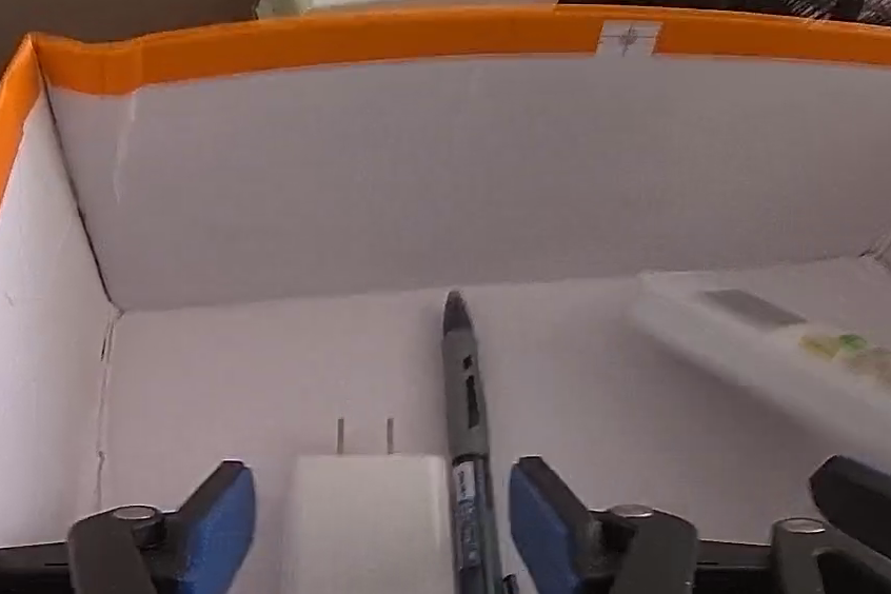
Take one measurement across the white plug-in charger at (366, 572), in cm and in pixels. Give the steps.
True span: about 3.8 cm
Edge pixels: (283, 572), (453, 572)
Apparent span = 453 - 283 = 170 px
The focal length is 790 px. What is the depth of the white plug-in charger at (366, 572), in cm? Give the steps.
Depth = focal length * true span / apparent span = 790 * 3.8 / 170 = 17.7 cm
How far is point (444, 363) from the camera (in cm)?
22.3
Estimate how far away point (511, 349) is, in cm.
23.1
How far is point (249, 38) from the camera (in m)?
0.163
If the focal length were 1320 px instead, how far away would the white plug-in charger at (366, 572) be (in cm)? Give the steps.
Depth = focal length * true span / apparent span = 1320 * 3.8 / 170 = 29.5 cm
